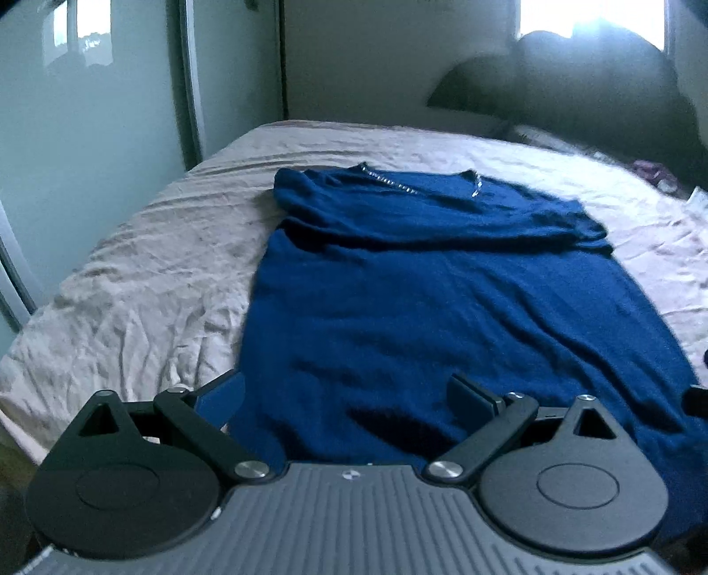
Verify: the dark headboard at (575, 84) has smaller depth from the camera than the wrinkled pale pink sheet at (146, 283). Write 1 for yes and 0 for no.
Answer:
0
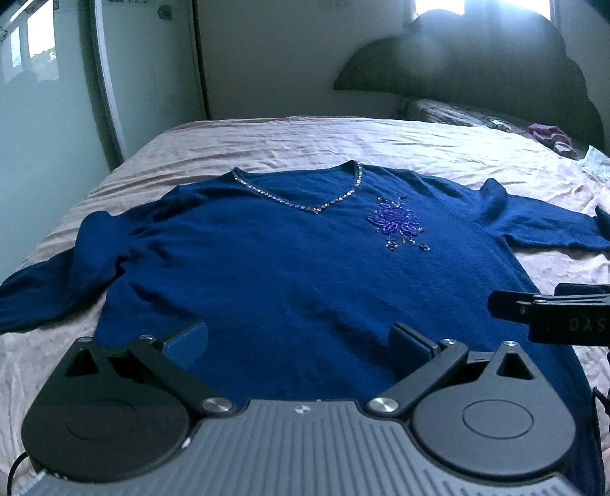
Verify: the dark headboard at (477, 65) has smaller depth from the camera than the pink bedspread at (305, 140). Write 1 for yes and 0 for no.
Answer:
0
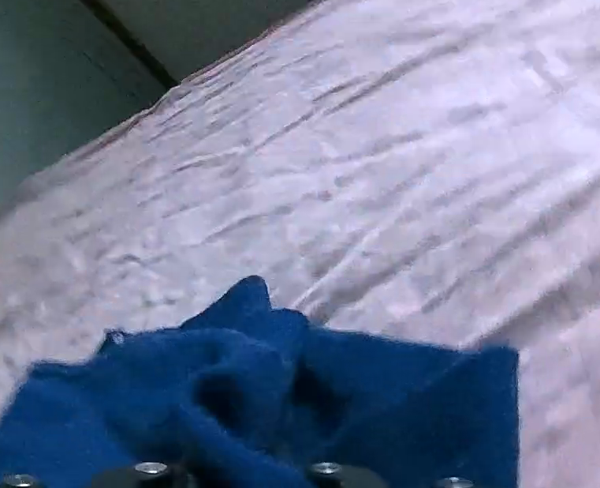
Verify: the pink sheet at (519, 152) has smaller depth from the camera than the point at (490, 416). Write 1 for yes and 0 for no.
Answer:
0
